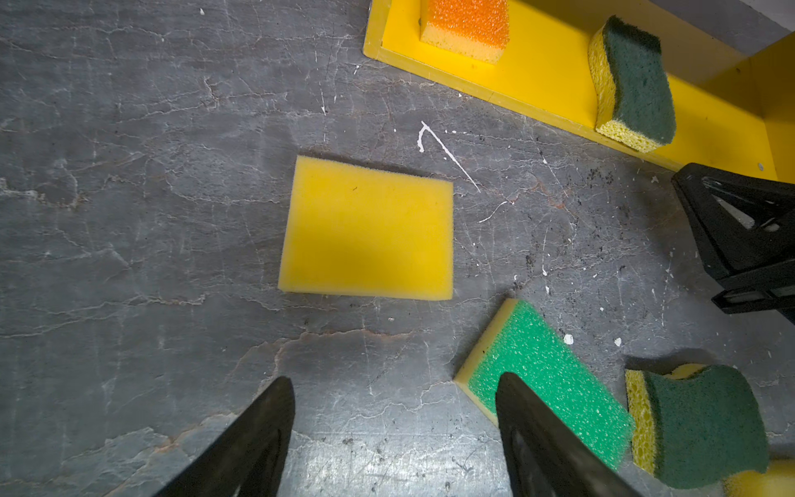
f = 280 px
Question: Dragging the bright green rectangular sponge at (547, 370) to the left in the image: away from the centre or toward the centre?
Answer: Toward the centre

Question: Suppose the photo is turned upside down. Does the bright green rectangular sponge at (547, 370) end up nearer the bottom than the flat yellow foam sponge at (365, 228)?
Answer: No

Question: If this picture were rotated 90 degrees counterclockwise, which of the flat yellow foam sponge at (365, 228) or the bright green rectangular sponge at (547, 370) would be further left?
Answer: The flat yellow foam sponge

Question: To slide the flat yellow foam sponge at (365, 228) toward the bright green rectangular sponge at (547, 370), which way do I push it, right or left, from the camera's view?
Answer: Right

